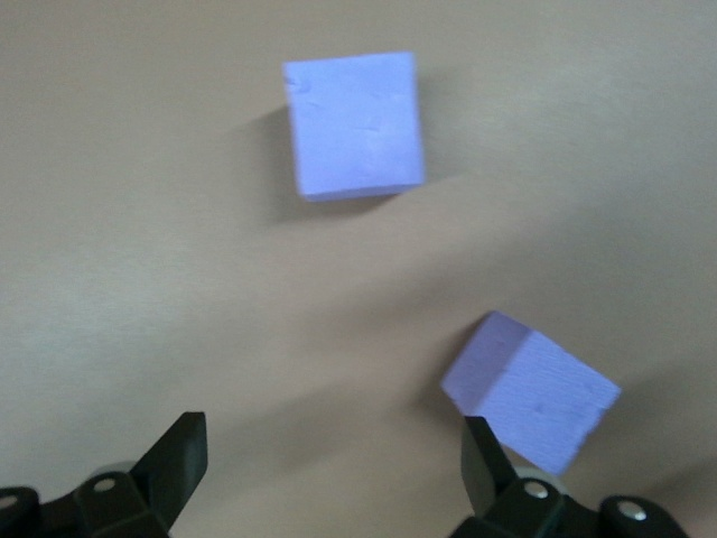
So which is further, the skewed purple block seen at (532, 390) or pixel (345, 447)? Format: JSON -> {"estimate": "pixel (345, 447)"}
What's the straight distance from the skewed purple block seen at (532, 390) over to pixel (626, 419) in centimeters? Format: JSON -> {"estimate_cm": 12.0}
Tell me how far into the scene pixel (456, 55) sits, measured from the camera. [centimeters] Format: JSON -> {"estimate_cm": 26.1}
